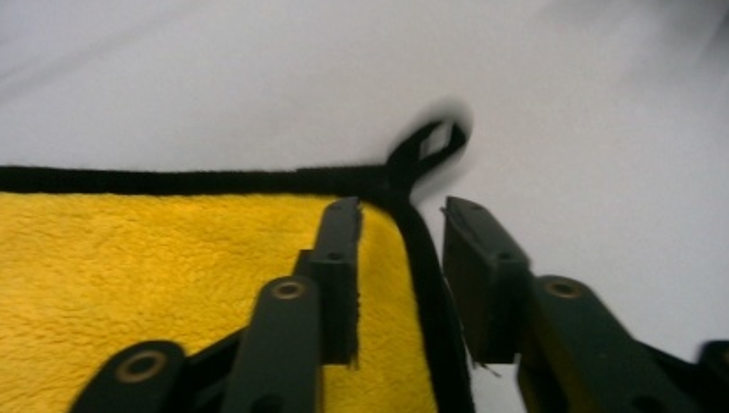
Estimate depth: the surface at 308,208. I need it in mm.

Around 133 mm

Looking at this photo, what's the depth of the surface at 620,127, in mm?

Around 195 mm

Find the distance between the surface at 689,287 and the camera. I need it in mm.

Around 154 mm

